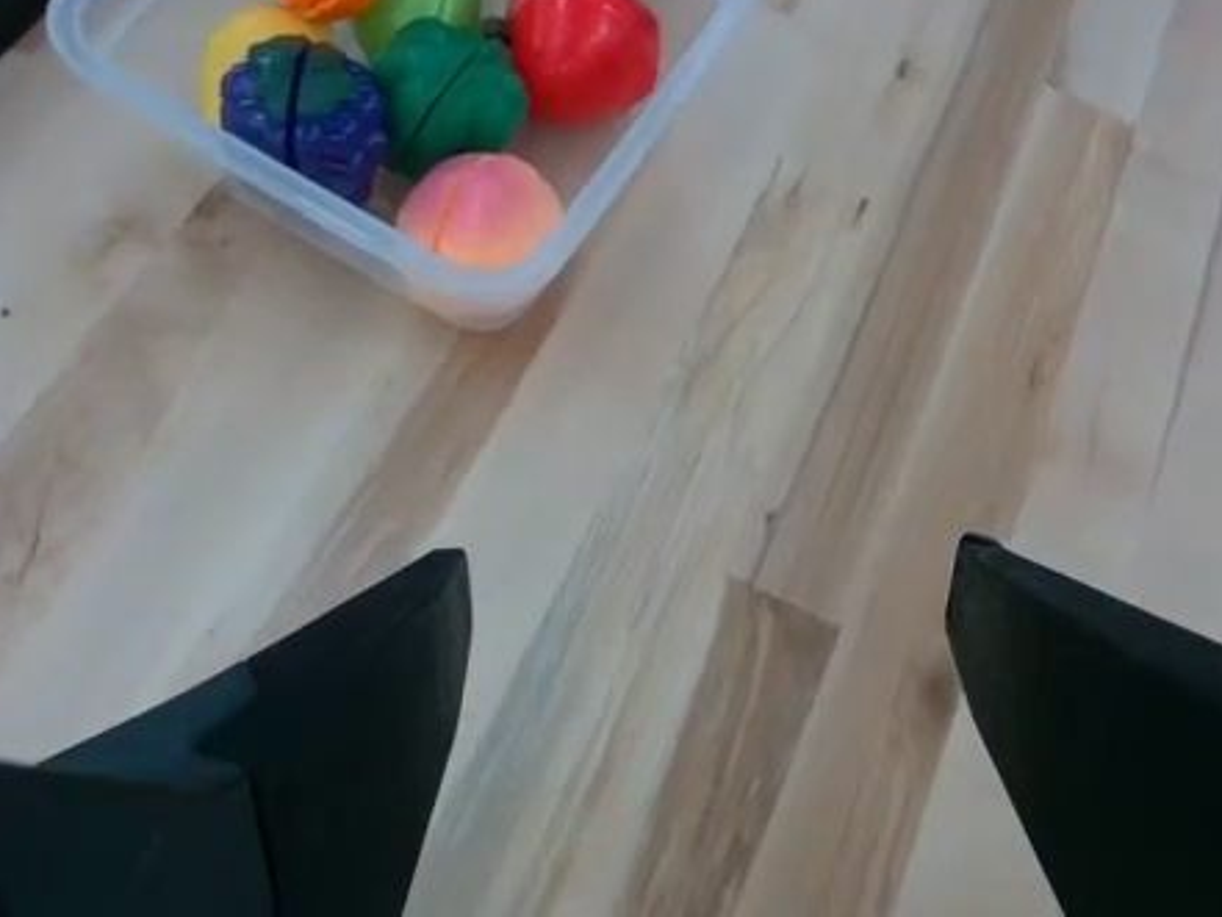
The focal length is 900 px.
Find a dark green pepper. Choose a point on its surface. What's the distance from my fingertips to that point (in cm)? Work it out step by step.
Where the fingertips would meet: at (704, 585), depth ≈ 11.0 cm
Dark green pepper: at (455, 90), depth ≈ 28.0 cm
Ahead = object depth − fingertip depth = 28.0 − 11.0 = 17.0 cm
Right of the fingertips ≈ -6.2 cm
Down from the fingertips ≈ -12.5 cm
Straight-line distance = √(ahead² + right² + down²) = √(17.0² + (-6.2)² + (-12.5)²) = 22.0 cm
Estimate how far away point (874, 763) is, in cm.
27.7
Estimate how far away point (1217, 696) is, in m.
0.07
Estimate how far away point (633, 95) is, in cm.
31.9
